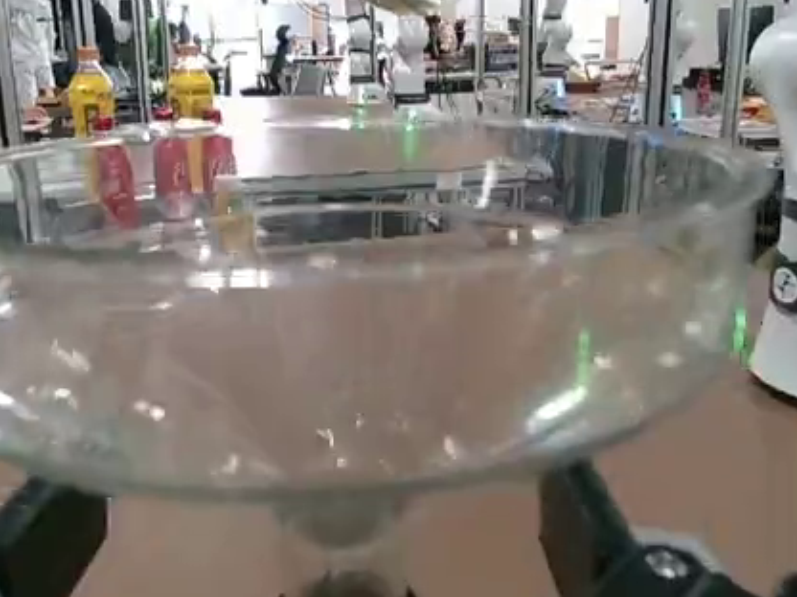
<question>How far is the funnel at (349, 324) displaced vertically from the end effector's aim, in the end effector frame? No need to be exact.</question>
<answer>46 mm up</answer>
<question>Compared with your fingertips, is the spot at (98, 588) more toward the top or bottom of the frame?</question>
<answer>bottom</answer>
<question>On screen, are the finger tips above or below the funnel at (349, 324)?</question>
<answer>below</answer>
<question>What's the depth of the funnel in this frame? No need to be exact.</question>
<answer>85 mm</answer>
